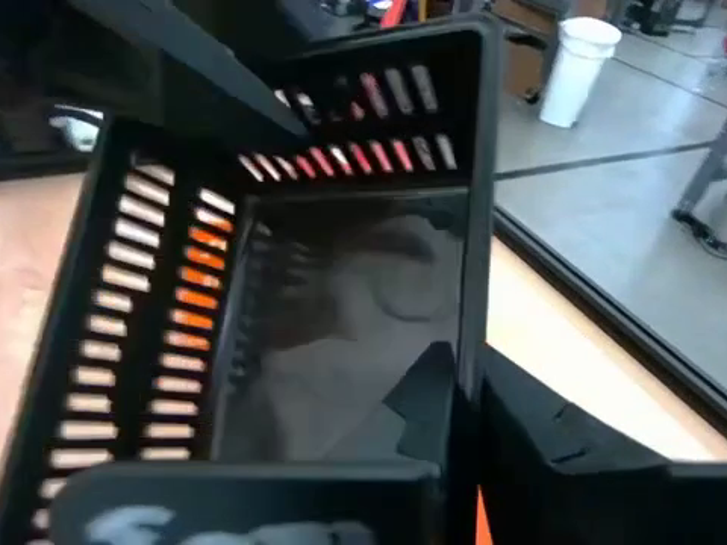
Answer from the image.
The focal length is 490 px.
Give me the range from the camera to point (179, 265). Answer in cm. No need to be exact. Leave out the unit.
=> 16
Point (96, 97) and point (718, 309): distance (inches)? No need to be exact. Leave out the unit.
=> 89
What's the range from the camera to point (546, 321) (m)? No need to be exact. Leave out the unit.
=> 0.39
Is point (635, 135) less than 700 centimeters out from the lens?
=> Yes
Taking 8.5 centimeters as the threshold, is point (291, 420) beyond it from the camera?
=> Yes
